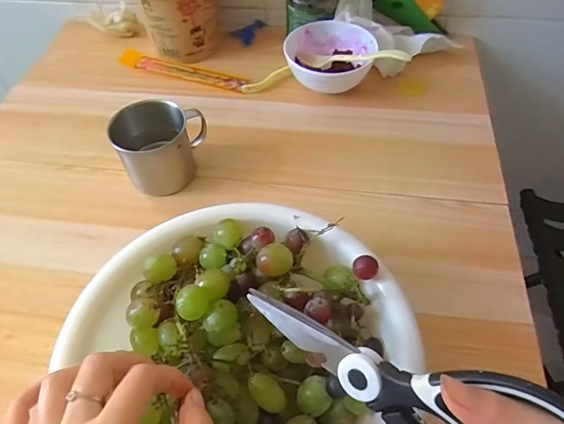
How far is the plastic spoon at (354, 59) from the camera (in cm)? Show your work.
Edge pixels: (299, 61), (412, 58)
Physical size parallel to the image plane ≈ 13.3 cm
Size in the image = √((412 - 299)² + (61 - 58)²) = 113 px
Focal length ≈ 440 px
Distance = focal length × physical size / size in the image = 440 × 13.3 / 113 = 51.8 cm
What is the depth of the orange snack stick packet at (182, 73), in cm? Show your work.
Edge pixels: (120, 55), (241, 87)
Physical size parallel to the image plane ≈ 16.2 cm
Size in the image = √((241 - 120)² + (87 - 55)²) = 125 px
Distance = focal length × physical size / size in the image = 440 × 16.2 / 125 = 57.0 cm
